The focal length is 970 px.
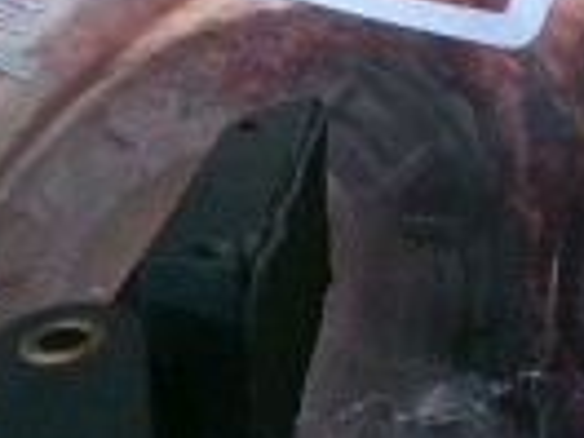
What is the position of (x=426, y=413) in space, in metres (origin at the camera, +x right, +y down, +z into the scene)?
(0.017, 0.024, 0.120)

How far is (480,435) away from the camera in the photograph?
115 millimetres

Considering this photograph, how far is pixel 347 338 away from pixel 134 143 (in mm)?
58

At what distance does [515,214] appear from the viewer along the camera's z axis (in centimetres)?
11.9

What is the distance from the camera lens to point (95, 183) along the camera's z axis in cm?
15.8

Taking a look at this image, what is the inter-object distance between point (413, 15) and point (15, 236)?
0.07 m

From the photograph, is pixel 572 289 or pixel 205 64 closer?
pixel 572 289

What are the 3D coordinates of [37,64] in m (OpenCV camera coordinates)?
(-0.043, -0.027, 0.174)

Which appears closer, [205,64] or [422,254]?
[422,254]

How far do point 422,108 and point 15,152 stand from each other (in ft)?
0.24

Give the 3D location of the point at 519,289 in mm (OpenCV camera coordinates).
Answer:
(28, 9, 117)

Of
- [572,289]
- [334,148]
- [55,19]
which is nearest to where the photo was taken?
[572,289]

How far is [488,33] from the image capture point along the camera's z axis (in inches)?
5.07

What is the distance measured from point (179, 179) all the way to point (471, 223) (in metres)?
0.05

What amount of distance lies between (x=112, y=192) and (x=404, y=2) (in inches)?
2.14

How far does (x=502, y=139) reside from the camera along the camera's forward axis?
12.3cm

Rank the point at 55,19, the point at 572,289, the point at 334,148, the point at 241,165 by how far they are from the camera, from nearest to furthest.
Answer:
1. the point at 241,165
2. the point at 572,289
3. the point at 334,148
4. the point at 55,19

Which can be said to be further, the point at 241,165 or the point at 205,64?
the point at 205,64

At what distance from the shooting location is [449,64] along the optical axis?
0.13 meters

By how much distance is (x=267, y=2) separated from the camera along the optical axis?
15.3 centimetres

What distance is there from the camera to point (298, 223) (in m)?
0.09

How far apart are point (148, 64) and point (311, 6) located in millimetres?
30

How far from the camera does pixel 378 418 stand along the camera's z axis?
0.12 meters
